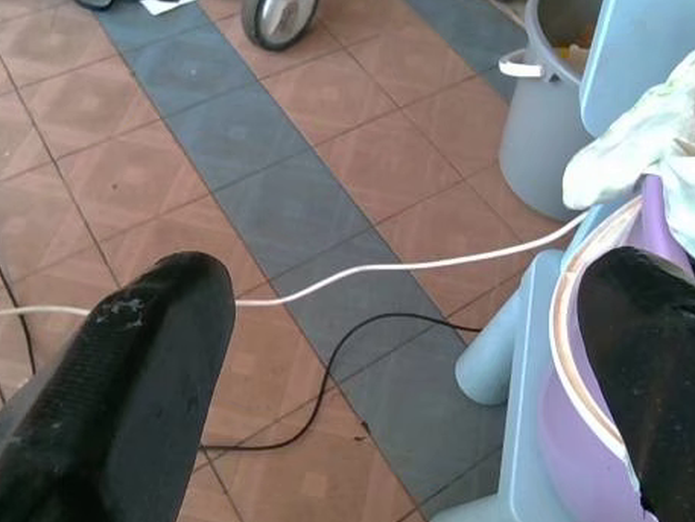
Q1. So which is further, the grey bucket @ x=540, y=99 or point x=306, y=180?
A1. point x=306, y=180

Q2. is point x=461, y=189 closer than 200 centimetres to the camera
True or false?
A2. true

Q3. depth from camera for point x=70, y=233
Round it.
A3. 97 centimetres

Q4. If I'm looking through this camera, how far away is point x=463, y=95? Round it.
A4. 115 centimetres

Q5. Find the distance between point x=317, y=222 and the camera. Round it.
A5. 100 centimetres

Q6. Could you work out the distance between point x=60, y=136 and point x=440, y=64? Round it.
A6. 70 centimetres

